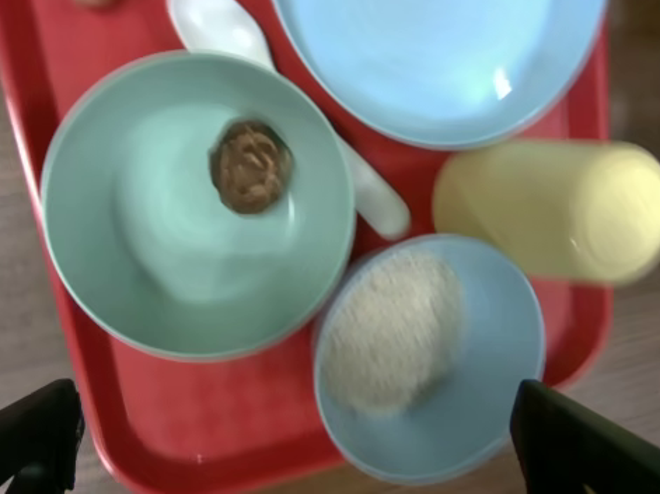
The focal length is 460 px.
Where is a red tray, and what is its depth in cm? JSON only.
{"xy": [205, 428], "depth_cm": 23.8}
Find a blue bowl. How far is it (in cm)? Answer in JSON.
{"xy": [447, 65], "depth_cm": 24.0}
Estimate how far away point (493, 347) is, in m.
0.245
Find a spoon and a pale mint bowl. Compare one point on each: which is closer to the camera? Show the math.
Spoon: pixel (217, 27), depth ~ 20.3 cm
Pale mint bowl: pixel (198, 279), depth ~ 22.4 cm
Depths: 20.3 < 22.4
Closer: spoon
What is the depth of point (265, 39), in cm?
20.8
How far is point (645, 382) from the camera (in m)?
0.313
